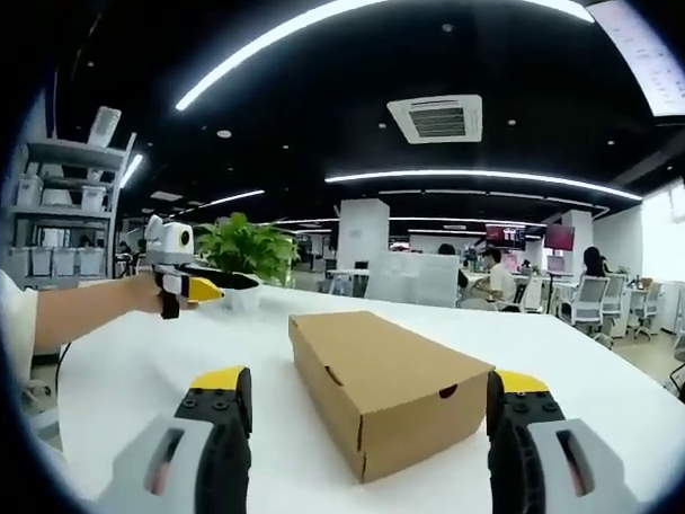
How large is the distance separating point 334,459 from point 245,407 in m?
0.17

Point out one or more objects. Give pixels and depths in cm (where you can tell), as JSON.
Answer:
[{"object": "shoe box", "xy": [387, 381], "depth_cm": 18.0}, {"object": "table", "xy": [116, 374]}, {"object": "potted plant", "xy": [246, 251], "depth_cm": 73.3}]

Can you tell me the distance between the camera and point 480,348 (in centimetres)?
45.9

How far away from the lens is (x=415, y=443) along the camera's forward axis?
15.3 cm

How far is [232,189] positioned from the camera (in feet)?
16.08

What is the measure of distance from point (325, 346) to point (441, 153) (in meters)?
3.56

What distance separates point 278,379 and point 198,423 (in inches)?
12.74

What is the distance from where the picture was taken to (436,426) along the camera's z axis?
160mm

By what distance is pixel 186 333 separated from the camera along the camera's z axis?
18.56 inches

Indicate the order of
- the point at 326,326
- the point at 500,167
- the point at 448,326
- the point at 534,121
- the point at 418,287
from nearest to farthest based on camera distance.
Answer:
1. the point at 326,326
2. the point at 448,326
3. the point at 418,287
4. the point at 534,121
5. the point at 500,167

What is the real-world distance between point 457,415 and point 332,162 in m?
4.01

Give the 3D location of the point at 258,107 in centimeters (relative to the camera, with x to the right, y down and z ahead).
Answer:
(-103.5, -178.9, 229.5)

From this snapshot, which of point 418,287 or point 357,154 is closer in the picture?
point 418,287

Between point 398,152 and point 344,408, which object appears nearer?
point 344,408

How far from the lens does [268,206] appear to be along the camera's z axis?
212.08 inches

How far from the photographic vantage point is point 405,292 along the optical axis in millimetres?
1128

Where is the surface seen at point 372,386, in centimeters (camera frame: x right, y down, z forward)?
(2.3, 10.5, 17.2)

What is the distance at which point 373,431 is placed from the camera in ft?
0.45
